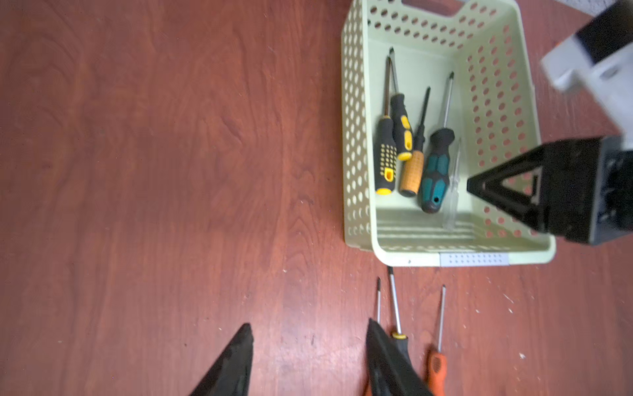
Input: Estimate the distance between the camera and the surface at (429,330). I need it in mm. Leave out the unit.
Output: 274
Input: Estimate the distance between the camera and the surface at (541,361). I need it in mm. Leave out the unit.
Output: 307
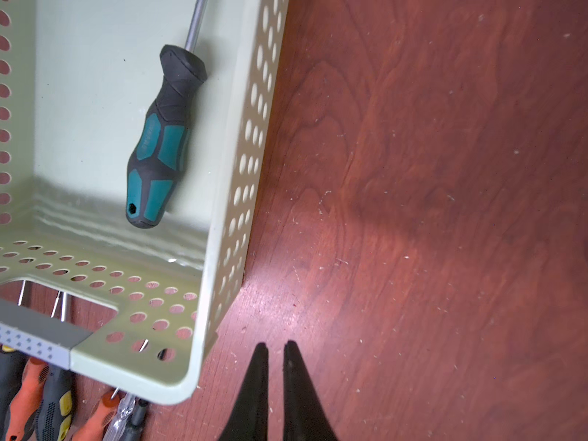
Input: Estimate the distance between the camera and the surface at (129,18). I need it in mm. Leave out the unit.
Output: 156
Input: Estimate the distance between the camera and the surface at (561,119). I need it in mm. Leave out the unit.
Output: 143
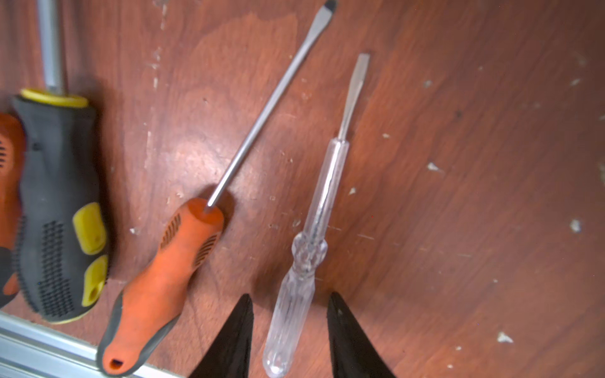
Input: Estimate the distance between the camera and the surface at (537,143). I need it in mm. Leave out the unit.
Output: 68
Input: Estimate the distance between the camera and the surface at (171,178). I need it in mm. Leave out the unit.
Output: 81
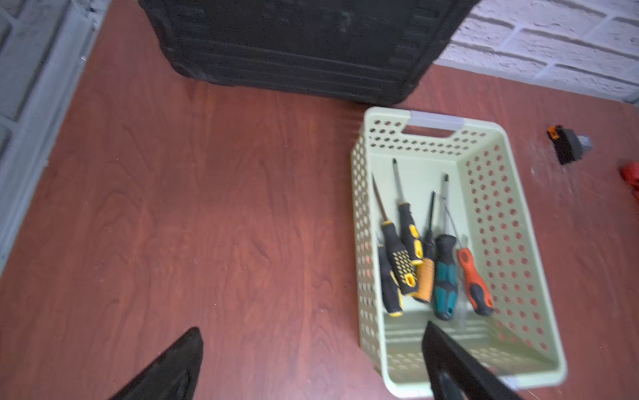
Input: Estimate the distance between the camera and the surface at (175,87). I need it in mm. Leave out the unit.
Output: 345
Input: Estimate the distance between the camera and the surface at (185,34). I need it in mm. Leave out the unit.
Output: 269
